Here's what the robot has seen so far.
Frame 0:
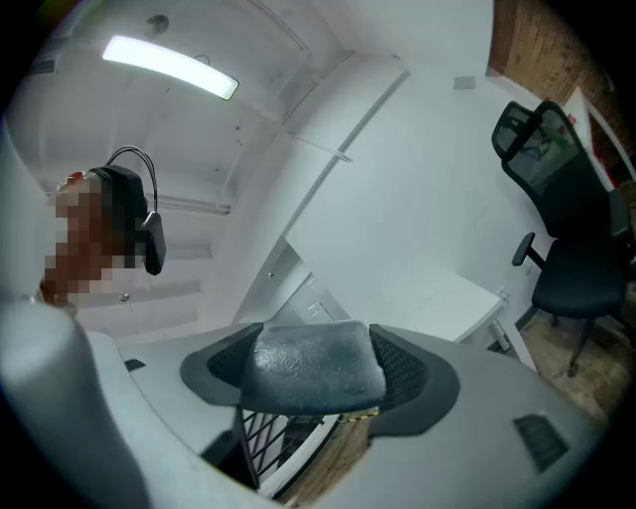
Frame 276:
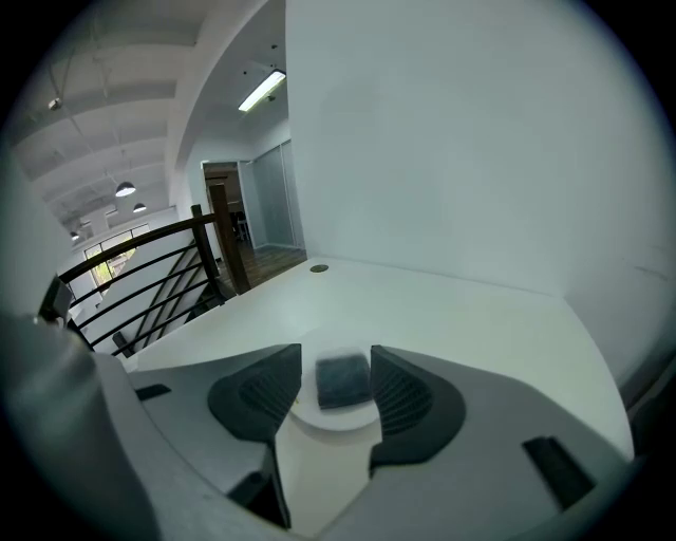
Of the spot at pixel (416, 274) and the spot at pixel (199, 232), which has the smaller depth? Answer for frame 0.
Comparing the spot at pixel (416, 274) with the spot at pixel (199, 232), the nearer to the camera is the spot at pixel (416, 274).
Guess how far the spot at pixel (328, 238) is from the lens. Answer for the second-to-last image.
The distance between the lens and the spot at pixel (328, 238) is 1.46m.
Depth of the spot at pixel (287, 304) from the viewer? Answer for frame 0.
The range from the camera to the spot at pixel (287, 304) is 4.84m.
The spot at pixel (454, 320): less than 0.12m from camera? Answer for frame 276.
No
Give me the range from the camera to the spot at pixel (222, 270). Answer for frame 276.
The distance between the lens and the spot at pixel (222, 270) is 3.30m.
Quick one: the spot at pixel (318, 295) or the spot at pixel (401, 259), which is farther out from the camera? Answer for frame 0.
Ranking the spot at pixel (401, 259) and the spot at pixel (318, 295) by depth, the farther comes out as the spot at pixel (318, 295).
